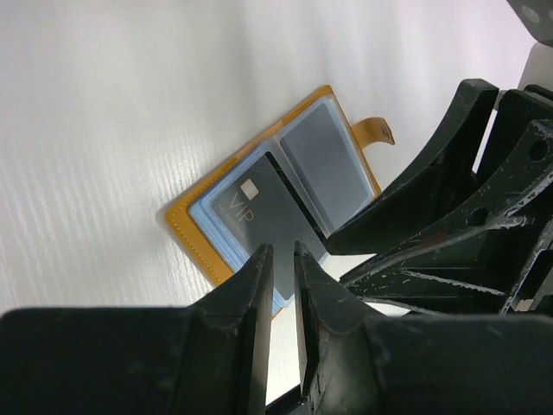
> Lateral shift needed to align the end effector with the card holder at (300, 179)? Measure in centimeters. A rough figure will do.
1 centimeter to the right
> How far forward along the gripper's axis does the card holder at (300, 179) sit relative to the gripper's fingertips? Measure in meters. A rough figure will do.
Roughly 0.08 meters
